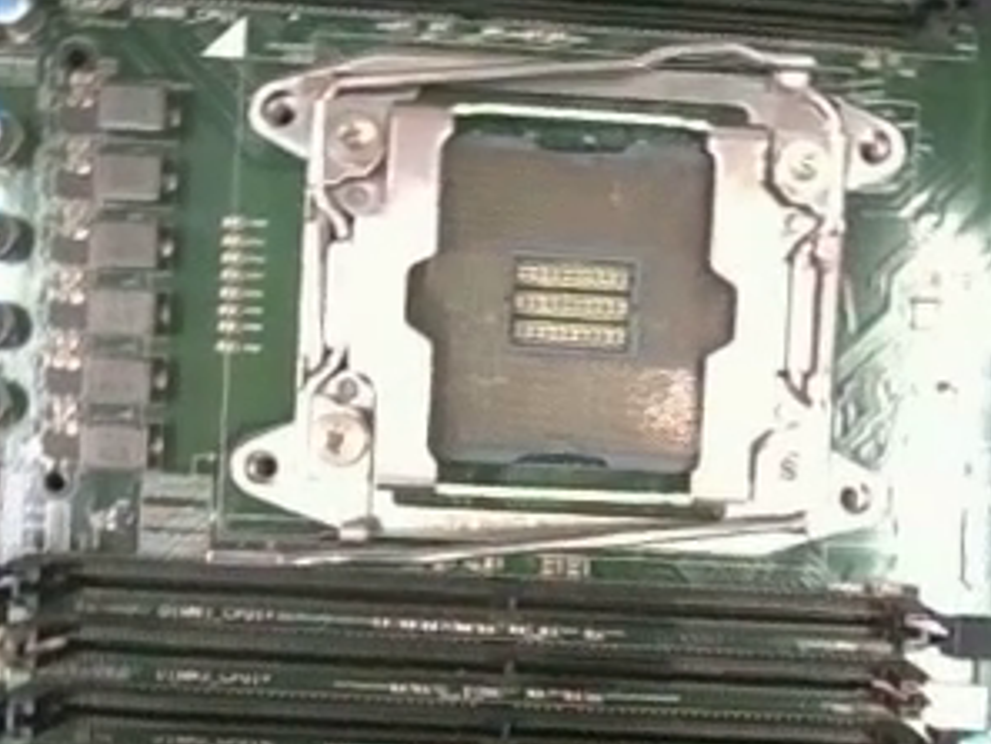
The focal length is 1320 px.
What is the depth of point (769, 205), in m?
0.205
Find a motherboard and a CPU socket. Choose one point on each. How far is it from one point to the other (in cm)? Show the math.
Motherboard: at (375, 288), depth ≈ 20.1 cm
CPU socket: at (575, 255), depth ≈ 20.7 cm
Difference across the image ≈ 3.1 cm
Depth difference = 20.7 − 20.1 = 0.6 cm
Distance = √(difference across the image² + depth difference²) = √(3.1² + 0.6²) = 3.2 cm
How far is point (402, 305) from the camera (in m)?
0.201
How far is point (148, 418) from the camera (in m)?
0.205
